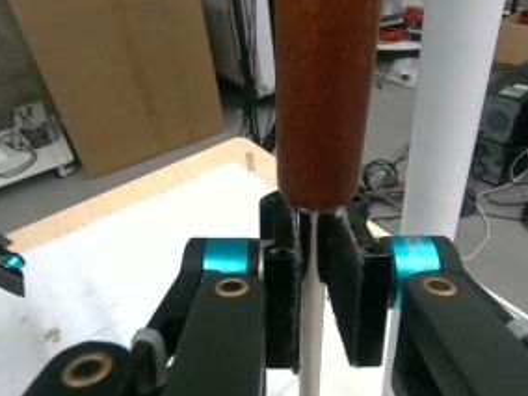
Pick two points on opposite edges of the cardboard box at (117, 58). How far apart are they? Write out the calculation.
True span: about 72.3 cm
Edges: (47, 83), (205, 27)
Span in pixels = sqrt((205 - 47)^2 + (83 - 27)^2) = 168 px
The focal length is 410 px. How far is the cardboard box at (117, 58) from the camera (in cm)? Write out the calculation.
Distance from the camera = focal length * true span / span in pixels = 410 * 72.3 / 168 = 176.4 cm
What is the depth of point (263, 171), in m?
0.684
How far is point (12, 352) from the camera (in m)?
0.437
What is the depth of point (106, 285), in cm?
50.0
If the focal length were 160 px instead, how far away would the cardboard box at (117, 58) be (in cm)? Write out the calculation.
Distance from the camera = focal length * true span / span in pixels = 160 * 72.3 / 168 = 68.9 cm
